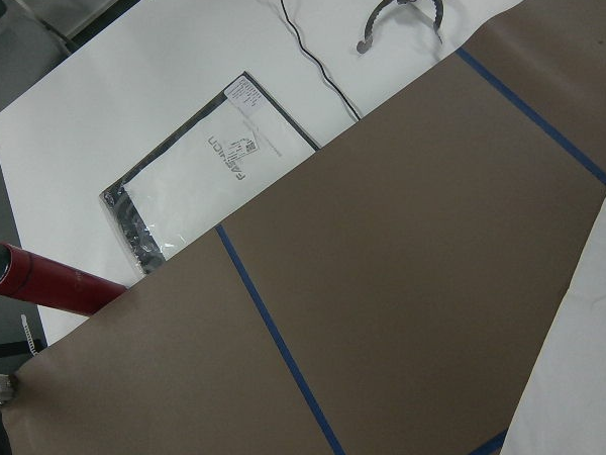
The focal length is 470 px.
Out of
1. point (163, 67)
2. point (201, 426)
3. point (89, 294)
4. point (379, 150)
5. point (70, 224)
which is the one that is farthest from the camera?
point (163, 67)

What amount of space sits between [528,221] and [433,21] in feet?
1.387

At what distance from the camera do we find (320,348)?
1.791 feet

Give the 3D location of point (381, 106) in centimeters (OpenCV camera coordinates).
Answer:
(10.5, -16.2, 63.1)

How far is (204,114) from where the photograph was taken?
34.39 inches

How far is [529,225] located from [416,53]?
1.260ft

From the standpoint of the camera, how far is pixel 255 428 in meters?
0.539

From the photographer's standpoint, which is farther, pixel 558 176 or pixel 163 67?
pixel 163 67

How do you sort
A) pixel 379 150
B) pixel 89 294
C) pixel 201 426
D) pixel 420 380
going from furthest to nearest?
pixel 89 294
pixel 379 150
pixel 201 426
pixel 420 380

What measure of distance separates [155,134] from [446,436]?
0.719 meters

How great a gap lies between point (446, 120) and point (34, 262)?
56.1 cm

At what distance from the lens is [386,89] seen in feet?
2.498

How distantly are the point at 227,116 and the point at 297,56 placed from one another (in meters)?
0.167

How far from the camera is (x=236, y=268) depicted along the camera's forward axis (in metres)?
0.622

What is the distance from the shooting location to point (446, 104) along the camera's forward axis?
59.9cm

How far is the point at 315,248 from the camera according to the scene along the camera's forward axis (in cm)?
59.3

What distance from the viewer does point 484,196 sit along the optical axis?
21.35 inches

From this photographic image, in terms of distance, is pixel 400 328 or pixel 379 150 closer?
pixel 400 328

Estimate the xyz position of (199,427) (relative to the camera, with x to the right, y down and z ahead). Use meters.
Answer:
(-0.124, 0.239, 0.562)

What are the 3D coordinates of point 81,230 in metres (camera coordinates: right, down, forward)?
(-0.412, 0.005, 0.879)

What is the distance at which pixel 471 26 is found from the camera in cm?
74.9

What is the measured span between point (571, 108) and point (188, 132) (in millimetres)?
619

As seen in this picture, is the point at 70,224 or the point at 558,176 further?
the point at 70,224
